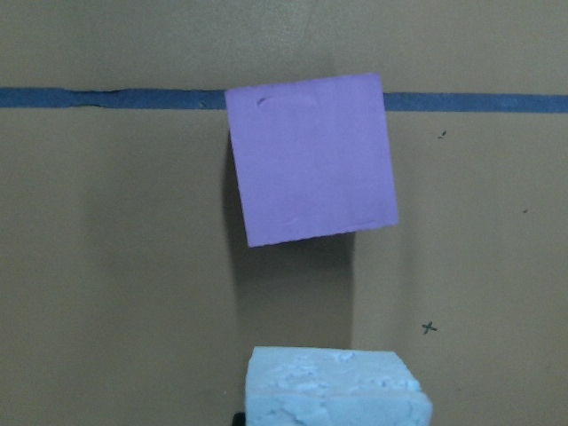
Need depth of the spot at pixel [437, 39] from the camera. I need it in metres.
0.221 metres
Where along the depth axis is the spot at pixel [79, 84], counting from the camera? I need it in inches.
8.0 inches
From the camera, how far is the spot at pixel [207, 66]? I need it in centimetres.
20.9 centimetres
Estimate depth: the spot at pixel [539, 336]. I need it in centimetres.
23.6 centimetres
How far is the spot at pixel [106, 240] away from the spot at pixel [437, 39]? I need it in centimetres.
20.3 centimetres
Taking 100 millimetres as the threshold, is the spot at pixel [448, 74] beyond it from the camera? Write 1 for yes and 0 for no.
1
